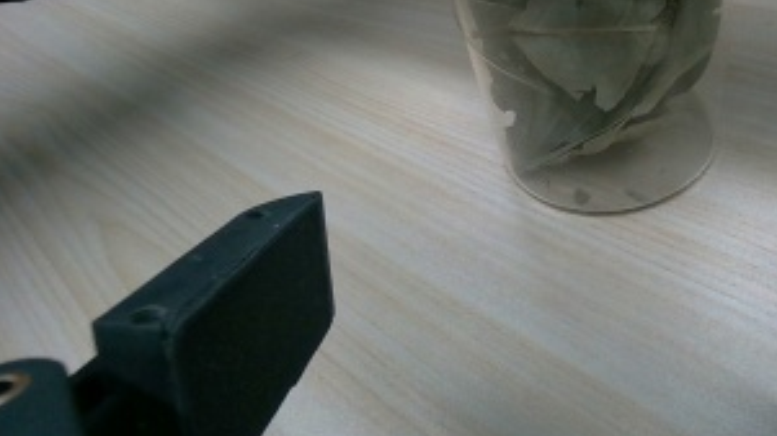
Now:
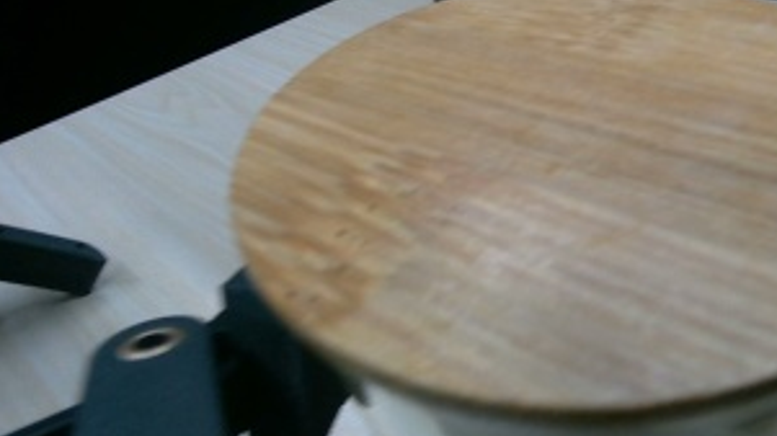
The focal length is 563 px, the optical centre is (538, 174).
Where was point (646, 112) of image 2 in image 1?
out of view
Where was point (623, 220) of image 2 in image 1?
out of view
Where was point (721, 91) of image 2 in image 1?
out of view
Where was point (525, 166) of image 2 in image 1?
out of view
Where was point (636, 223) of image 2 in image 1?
out of view
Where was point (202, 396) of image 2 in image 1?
out of view
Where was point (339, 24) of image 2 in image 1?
out of view
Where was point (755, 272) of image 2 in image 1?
out of view
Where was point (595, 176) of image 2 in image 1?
out of view
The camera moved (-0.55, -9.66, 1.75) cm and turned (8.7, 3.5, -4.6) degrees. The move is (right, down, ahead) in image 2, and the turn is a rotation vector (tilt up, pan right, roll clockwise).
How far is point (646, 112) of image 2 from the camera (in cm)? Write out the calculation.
Match in image 1: out of view, so can't triangulate
Depth by eye ~ 7.0 cm
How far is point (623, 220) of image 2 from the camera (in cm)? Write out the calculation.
Match in image 1: out of view, so can't triangulate
Depth by eye ~ 5.7 cm
